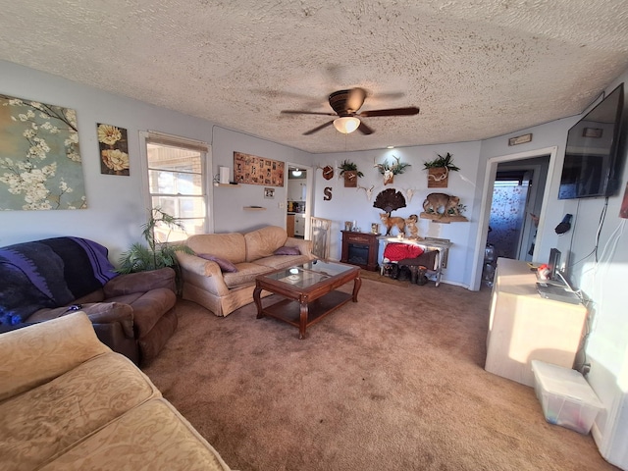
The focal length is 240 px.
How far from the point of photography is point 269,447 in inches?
51.8

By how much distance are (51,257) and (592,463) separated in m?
3.85

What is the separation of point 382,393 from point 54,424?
173 centimetres

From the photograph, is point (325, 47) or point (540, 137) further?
point (540, 137)

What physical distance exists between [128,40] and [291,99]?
1.33m

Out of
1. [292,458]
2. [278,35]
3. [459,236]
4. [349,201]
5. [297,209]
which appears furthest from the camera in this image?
[297,209]

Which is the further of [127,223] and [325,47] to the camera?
[127,223]

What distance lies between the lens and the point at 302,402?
161 centimetres

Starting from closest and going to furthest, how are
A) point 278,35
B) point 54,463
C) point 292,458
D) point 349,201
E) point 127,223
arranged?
point 54,463 → point 292,458 → point 278,35 → point 127,223 → point 349,201

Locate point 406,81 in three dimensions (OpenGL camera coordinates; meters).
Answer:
(0.78, 1.29, -2.00)

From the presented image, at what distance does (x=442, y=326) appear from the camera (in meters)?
2.69

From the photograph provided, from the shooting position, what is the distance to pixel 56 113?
2.17 metres

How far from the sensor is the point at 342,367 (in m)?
1.96

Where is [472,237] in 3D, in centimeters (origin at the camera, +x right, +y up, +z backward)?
(261, -4, -392)

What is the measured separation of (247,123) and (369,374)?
131 inches

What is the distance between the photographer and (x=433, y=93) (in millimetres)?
2201

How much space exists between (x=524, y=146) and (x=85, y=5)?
4.38 meters

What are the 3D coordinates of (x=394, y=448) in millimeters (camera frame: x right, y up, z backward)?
(450, -1187, -1326)

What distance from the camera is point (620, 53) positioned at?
151cm

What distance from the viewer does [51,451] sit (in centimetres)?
80

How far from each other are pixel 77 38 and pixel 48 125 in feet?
3.33

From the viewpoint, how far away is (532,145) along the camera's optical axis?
301 cm
